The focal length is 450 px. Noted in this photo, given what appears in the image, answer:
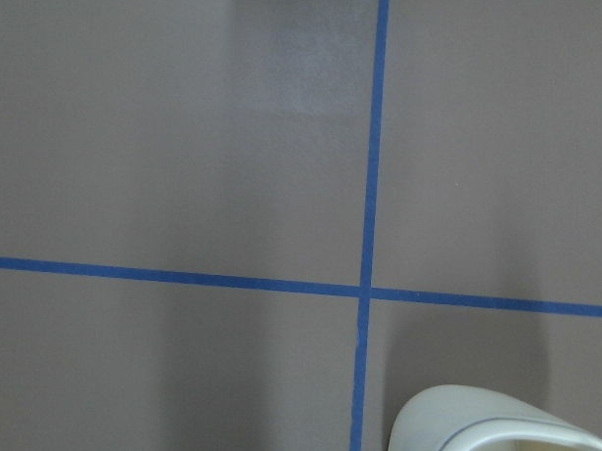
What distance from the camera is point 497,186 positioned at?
415mm

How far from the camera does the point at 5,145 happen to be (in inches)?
16.38

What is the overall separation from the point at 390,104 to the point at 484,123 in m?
0.089

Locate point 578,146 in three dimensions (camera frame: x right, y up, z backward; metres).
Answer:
(0.258, 0.074, -0.420)

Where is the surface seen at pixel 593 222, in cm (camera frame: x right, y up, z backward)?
(26.7, 0.3, -41.2)

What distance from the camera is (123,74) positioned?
0.425 m

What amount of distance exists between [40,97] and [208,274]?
0.230 meters

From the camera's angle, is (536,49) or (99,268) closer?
(99,268)

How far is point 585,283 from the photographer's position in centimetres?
40.6

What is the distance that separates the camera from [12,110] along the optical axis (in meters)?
0.420

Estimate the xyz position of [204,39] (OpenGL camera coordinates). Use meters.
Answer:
(-0.092, 0.176, -0.429)

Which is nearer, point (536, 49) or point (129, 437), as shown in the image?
point (129, 437)

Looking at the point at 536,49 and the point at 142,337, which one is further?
the point at 536,49

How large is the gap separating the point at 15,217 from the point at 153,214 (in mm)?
125

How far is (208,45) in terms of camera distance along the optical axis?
1.406 ft

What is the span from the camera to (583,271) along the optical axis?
16.03 inches

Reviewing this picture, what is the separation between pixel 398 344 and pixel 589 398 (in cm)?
17.3

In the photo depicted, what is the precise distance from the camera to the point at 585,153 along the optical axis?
42.0 centimetres

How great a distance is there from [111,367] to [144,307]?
0.191ft

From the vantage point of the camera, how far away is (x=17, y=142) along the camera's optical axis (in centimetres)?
41.7

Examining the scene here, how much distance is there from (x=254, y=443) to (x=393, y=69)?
360mm
